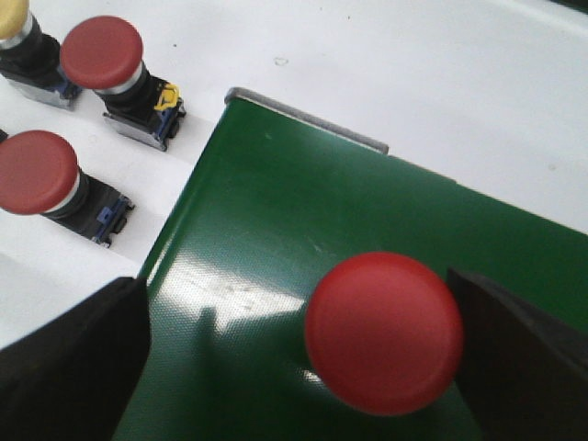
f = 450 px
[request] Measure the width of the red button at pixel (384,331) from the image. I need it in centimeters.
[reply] roughly 3.5 centimeters
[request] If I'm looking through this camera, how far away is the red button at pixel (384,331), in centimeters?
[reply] roughly 10.1 centimeters
